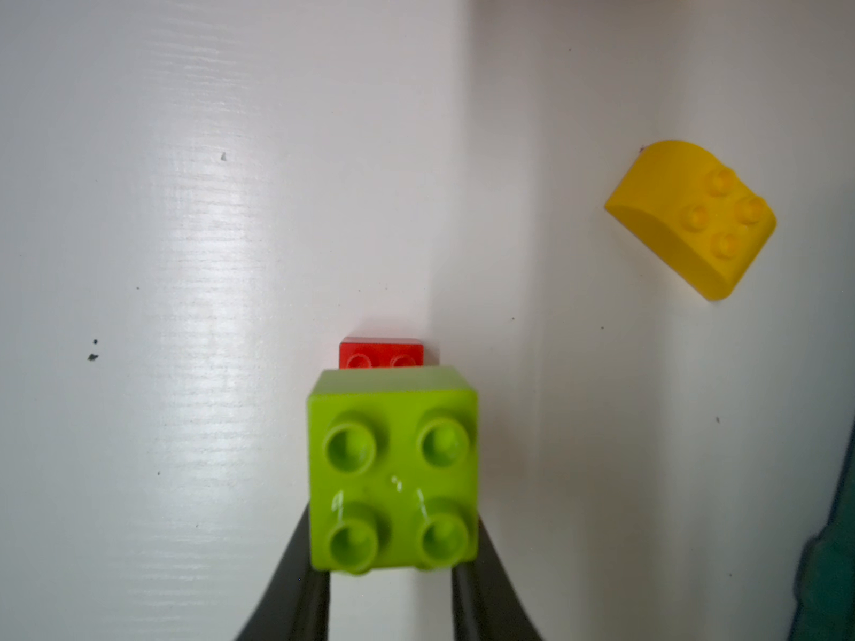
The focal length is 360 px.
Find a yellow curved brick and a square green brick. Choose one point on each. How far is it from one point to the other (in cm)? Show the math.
Yellow curved brick: at (682, 201), depth ≈ 13.8 cm
Square green brick: at (390, 419), depth ≈ 6.7 cm
Gap across the image ≈ 12.7 cm
Depth gap = 13.8 − 6.7 = 7.1 cm
Distance = √(gap across the image² + depth gap²) = √(12.7² + 7.1²) = 14.5 cm
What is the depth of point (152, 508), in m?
0.147
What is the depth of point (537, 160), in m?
0.152
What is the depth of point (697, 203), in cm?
13.7
